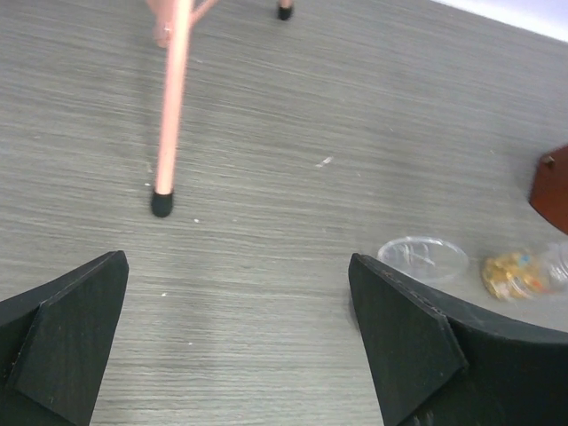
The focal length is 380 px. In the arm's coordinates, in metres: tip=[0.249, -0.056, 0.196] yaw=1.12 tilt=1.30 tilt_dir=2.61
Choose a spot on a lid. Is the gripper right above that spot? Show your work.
Lid: at (422, 256)
Spot straight below the gripper: (176, 325)
Gap right in the picture ≈ 0.257 m
Gap up in the picture ≈ 0.078 m
Picture right, in the arm's axes = (cos(yaw), sin(yaw)) = (cos(1.12), sin(1.12)) = (0.436, 0.900)
Picture up, in the arm's axes = (-sin(yaw), cos(yaw)) = (-0.900, 0.436)
Move = gap right × picture right + gap up × picture up = 0.257 × (0.436, 0.900) + 0.078 × (-0.900, 0.436) = (0.042, 0.265) m
Target = tip + move = (0.249, -0.056) + (0.042, 0.265) = (0.291, 0.209) m
Length of the move = √(0.042² + 0.265²) = 0.268 m
Lined up (within 0.02 m)? 0.268 ≥ 0.02, so no
